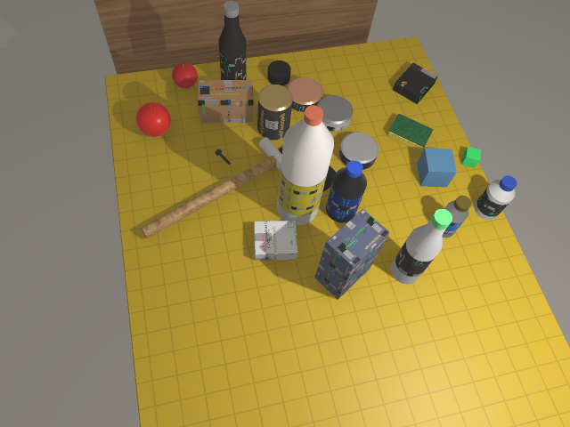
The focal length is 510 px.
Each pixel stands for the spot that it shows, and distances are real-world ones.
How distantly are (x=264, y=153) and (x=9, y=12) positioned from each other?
5.874 feet

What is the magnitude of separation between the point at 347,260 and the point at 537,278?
125.8cm

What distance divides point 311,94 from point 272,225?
354mm

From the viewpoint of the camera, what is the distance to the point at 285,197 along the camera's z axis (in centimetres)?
100.1

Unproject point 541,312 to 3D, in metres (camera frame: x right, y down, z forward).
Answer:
(0.508, 0.196, 1.018)

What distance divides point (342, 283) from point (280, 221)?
7.59 inches

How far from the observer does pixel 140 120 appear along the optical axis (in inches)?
43.54

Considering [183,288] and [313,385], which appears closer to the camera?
[313,385]

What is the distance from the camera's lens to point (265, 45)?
1.655 meters

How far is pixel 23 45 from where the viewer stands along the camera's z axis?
7.181ft

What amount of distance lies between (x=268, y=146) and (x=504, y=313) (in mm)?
594

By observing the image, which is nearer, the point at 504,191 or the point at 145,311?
the point at 145,311

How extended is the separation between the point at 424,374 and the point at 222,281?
0.417 m

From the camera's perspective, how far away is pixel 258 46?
5.419 feet

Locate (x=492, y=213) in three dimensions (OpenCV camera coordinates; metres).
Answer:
(0.439, 0.001, 1.086)

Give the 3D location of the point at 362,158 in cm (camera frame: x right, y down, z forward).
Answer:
(17.0, -12.0, 112.3)

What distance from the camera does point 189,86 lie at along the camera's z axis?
3.964 ft

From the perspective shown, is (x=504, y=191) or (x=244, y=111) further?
(x=244, y=111)

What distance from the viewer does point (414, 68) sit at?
4.168 ft

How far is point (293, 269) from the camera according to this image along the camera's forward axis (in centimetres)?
102.8

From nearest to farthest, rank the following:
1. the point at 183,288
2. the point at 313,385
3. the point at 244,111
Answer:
1. the point at 313,385
2. the point at 183,288
3. the point at 244,111

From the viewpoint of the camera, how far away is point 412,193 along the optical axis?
113.0cm

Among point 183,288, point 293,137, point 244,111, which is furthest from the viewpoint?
point 244,111
